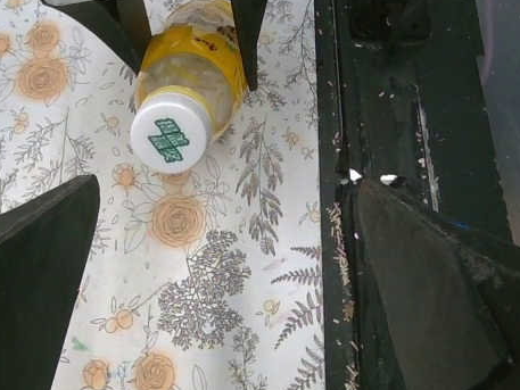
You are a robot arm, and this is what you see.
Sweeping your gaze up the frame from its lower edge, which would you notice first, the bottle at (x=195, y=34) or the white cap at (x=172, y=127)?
the white cap
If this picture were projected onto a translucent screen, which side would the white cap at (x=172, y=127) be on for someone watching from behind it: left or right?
right
